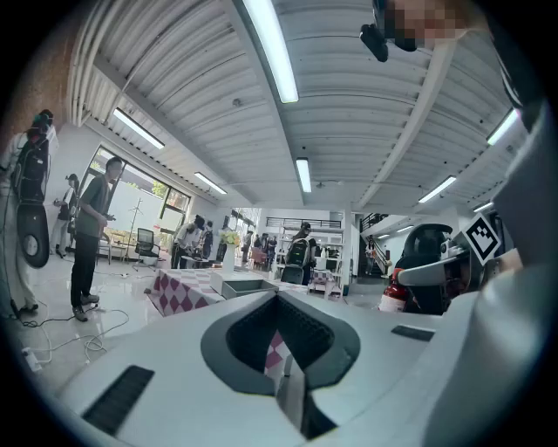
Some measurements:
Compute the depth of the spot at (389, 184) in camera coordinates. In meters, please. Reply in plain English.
The spot at (389, 184) sits about 2.62 meters away.
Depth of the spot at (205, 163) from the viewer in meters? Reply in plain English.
Its depth is about 2.76 meters.
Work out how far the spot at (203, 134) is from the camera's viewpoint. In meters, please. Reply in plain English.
Close to 2.10 meters.
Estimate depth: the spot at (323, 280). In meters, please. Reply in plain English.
The camera is 2.24 meters from the spot at (323, 280).
